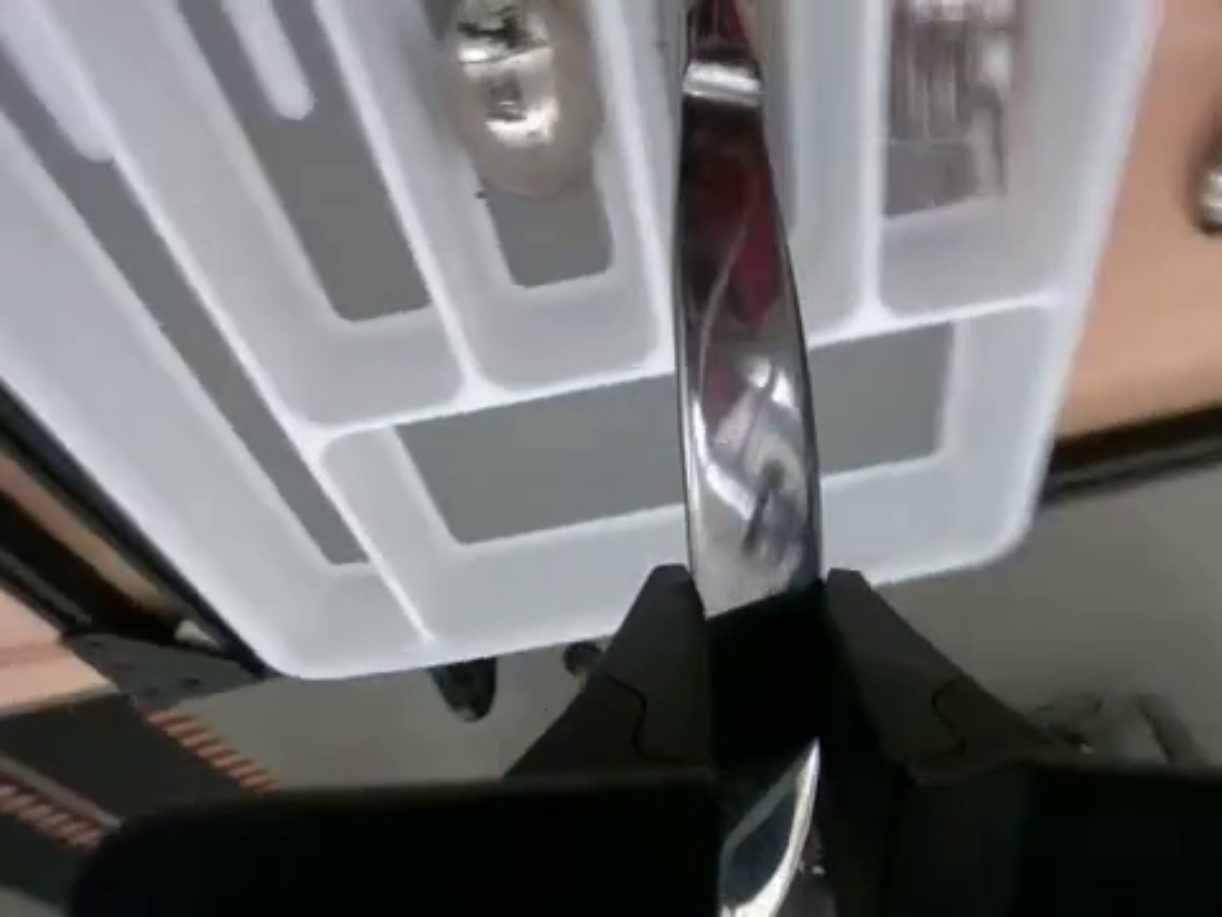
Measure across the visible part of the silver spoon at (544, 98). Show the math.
Actual size ≈ 4.0 cm
Opposite edges: (449, 98), (599, 98)
Size in the image = 599 − 449 = 150 px
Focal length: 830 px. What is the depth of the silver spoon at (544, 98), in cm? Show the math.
Distance from the camera = focal length × actual size ÷ size in the image = 830 × 4.0 ÷ 150 = 22.1 cm
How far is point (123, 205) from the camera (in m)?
0.228
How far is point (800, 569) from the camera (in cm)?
9.7
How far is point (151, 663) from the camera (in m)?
0.371
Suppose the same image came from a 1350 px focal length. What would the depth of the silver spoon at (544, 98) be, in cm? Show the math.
Distance from the camera = focal length × actual size ÷ size in the image = 1350 × 4.0 ÷ 150 = 36.0 cm
